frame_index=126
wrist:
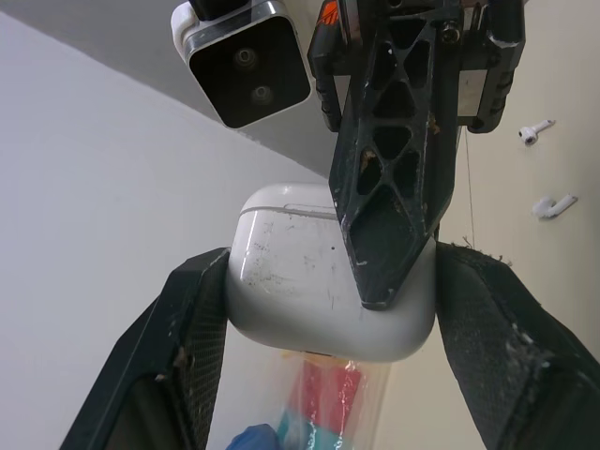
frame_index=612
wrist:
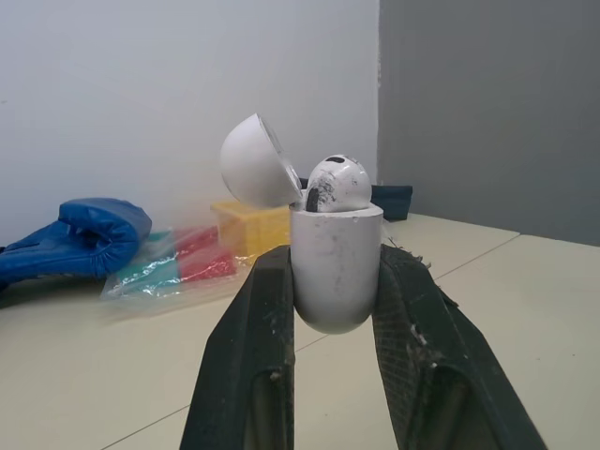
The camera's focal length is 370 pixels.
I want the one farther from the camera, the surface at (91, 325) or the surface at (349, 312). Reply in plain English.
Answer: Farther: the surface at (91, 325)
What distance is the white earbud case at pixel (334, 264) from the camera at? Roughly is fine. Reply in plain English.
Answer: The camera is 0.08 m from the white earbud case at pixel (334, 264).
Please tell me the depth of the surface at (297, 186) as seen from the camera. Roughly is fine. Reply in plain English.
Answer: I'd say 0.09 m.
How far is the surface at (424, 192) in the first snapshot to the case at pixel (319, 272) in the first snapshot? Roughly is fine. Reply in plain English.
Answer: roughly 0.03 m
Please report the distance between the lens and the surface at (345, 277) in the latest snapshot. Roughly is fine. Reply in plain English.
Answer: Close to 0.08 m.
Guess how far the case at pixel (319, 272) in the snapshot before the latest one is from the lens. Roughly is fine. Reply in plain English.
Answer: The camera is 0.09 m from the case at pixel (319, 272) in the snapshot before the latest one.
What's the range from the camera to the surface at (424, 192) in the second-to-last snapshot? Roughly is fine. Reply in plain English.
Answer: 0.08 m from the camera.
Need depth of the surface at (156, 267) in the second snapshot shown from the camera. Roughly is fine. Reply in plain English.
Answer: Depth: 0.46 m.
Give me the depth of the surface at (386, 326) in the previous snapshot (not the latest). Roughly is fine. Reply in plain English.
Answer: Estimated at 0.08 m.
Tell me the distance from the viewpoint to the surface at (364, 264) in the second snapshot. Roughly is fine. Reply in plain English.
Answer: About 0.08 m from the camera.
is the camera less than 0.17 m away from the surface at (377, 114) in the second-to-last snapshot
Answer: Yes
